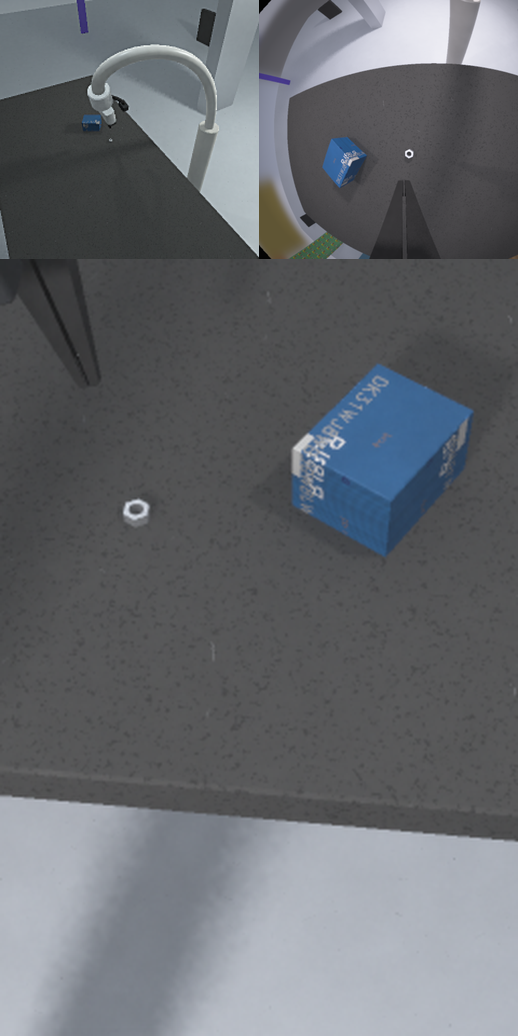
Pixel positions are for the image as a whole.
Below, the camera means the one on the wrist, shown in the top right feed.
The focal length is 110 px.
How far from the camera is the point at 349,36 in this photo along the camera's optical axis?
1078mm

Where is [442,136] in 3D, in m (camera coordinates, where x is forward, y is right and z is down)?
(0.165, 0.084, 0.012)

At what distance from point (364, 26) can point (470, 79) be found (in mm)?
1517

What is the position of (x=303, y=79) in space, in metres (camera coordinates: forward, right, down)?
(1.480, -1.497, -0.840)

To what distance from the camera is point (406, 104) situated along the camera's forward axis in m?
0.187

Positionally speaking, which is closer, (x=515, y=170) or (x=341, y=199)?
(x=515, y=170)

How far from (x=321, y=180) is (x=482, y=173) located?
40.8 centimetres

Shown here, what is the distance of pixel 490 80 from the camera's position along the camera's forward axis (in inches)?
4.97

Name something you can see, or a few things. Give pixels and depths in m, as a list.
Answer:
- nut [407, 155]: 0.183 m
- box [343, 161]: 0.184 m

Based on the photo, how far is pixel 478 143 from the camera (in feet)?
0.463

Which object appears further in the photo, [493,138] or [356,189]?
[356,189]

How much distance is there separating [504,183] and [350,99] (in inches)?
14.05

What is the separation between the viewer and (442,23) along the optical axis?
653 mm

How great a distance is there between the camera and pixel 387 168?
203 mm

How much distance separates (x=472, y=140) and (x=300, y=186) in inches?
25.54

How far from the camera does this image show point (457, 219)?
0.149 m

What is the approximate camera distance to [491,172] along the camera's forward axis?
128 millimetres

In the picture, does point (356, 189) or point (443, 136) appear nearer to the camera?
point (443, 136)
